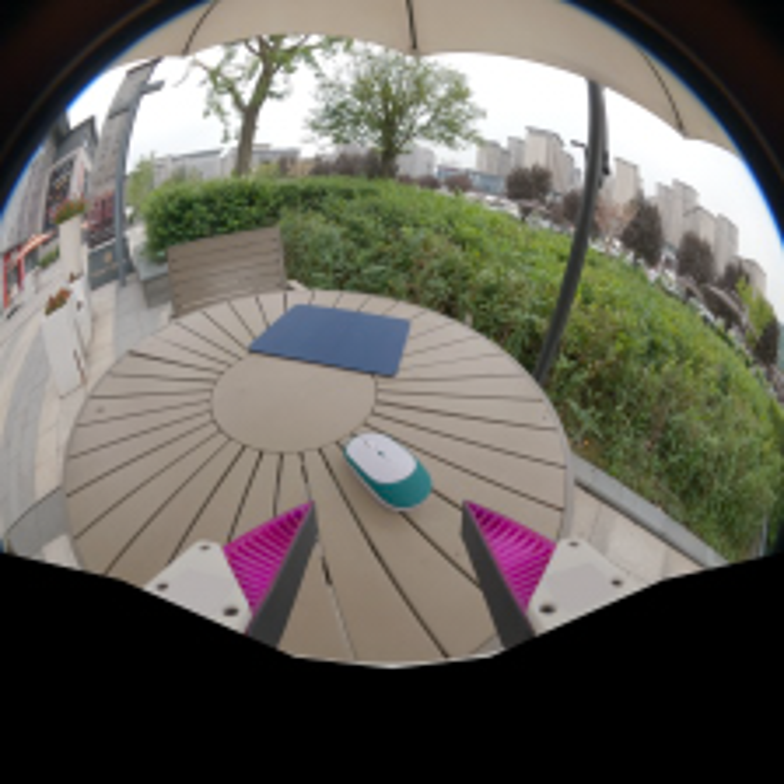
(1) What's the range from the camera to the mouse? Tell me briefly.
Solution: Estimated at 290 mm.
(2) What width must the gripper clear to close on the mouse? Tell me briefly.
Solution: About 50 mm across.
